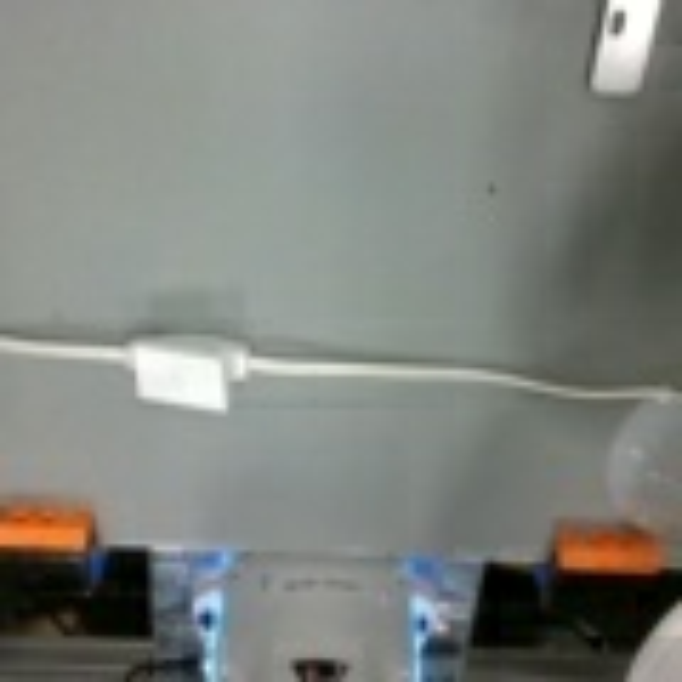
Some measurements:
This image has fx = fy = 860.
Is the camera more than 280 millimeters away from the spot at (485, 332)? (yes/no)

Yes.

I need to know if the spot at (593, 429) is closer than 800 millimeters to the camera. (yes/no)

Yes.

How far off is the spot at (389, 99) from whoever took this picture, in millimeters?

Approximately 369 millimeters.

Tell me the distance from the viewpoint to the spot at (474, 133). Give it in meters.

Approximately 0.377 meters.

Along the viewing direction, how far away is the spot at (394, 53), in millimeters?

Approximately 360 millimeters.

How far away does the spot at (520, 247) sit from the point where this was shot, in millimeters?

Approximately 403 millimeters.

